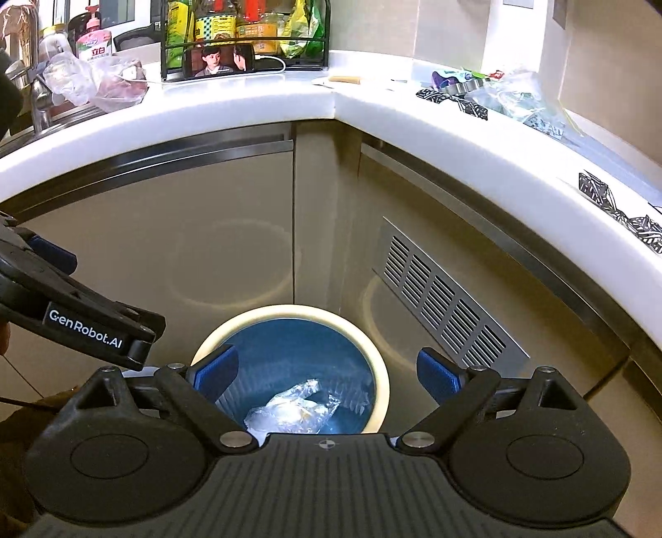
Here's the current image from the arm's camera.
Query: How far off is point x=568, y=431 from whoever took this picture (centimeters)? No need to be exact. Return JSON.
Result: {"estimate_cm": 5}
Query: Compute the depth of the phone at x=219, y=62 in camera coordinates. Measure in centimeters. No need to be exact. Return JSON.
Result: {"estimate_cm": 54}
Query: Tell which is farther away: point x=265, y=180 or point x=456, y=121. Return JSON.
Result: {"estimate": "point x=265, y=180"}
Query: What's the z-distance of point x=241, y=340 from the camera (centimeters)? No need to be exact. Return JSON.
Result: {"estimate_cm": 51}
